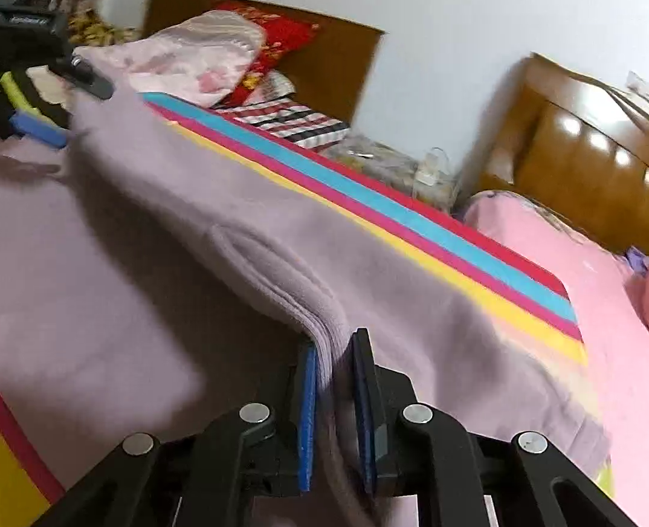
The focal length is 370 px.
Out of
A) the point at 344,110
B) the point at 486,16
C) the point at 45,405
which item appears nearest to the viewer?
the point at 45,405

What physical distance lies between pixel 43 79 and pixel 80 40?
4.982ft

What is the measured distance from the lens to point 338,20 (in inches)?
55.80

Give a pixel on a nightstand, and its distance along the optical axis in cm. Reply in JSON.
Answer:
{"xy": [388, 162], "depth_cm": 140.6}

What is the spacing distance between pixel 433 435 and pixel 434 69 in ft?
5.371

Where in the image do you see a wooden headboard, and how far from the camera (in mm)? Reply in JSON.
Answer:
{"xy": [629, 177], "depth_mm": 1097}

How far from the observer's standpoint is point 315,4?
144.0cm

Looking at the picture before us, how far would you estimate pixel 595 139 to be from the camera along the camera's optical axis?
1.123m

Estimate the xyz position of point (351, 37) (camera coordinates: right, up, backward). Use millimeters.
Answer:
(119, 994, -1436)

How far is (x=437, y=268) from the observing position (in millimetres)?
392

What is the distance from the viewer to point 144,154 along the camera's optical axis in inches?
8.62

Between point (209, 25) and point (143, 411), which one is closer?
point (143, 411)

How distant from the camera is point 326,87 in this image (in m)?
1.581

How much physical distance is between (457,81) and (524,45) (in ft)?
1.148

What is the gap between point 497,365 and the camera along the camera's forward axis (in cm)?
20.1

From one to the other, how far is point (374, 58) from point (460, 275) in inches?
55.43

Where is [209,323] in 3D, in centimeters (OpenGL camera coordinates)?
(-6.4, -3.3, -19.9)

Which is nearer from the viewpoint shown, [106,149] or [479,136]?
[106,149]

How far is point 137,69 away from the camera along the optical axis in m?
1.247

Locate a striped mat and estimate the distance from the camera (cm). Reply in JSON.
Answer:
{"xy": [388, 207], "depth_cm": 48.3}
